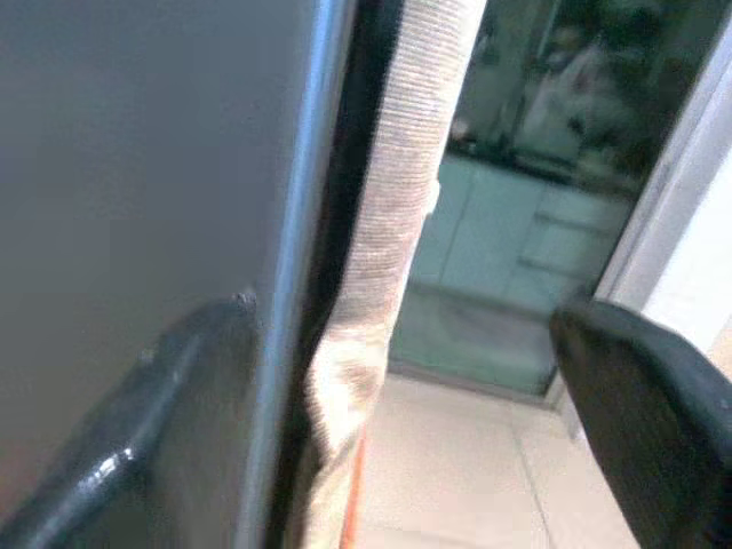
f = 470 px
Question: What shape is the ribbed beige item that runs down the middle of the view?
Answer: It is a long, narrow strip.

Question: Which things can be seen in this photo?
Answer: Dark gripper fingers, grey panel, ribbed beige fabric, glass door, cabinets, tiled floor

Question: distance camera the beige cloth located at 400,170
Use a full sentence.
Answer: From the viewpoint of this photo, the beige cloth located at 400,170 is 12.0 cm away.

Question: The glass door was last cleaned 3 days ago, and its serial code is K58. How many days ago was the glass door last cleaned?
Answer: The glass door was last cleaned 3 days ago.

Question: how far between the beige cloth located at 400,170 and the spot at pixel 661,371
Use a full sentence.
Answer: Taking depth into account, the beige cloth located at 400,170 and the spot at pixel 661,371 are 7.5 cm apart.

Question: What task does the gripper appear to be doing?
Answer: Possibly gripping the edge of a dark panel

